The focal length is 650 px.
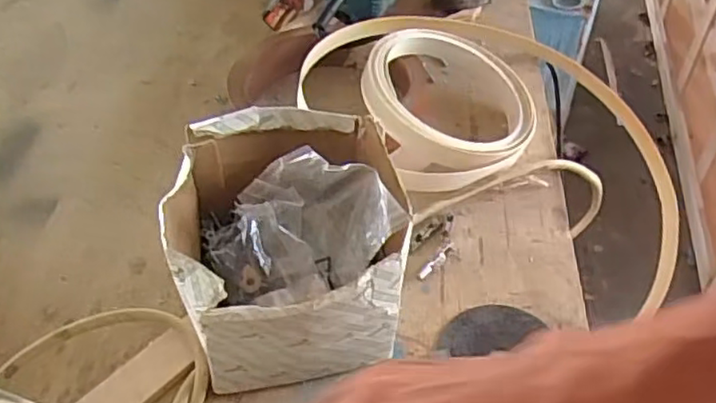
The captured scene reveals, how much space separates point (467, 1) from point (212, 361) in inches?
21.57

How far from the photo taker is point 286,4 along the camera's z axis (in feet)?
2.336

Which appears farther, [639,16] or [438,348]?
[639,16]

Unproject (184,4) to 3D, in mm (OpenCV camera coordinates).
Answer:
(-213, -242, 797)

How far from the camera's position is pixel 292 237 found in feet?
1.277

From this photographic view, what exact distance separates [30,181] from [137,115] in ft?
0.396

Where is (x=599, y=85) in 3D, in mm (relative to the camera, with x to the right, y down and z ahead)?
(261, -125, 691)

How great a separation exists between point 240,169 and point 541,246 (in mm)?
247

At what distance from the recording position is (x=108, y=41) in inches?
29.37

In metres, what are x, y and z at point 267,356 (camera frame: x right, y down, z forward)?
(-0.054, 0.093, 0.388)

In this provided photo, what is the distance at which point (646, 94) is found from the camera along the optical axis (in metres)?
1.970

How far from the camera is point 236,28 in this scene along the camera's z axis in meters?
0.757

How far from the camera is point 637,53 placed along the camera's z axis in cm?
208.0

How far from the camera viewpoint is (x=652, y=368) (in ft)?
0.877

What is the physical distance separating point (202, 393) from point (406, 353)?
14.0 cm

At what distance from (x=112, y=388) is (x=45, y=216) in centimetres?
18.9

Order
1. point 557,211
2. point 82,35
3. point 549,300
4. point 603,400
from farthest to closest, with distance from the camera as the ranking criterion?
point 82,35
point 557,211
point 549,300
point 603,400

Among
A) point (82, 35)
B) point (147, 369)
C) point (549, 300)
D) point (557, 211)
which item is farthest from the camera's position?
point (82, 35)

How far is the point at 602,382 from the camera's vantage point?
10.40 inches

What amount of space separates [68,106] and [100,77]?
5.8 cm

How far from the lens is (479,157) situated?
1.806 feet

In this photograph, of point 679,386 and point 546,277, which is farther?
point 546,277

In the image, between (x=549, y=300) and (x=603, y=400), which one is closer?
(x=603, y=400)
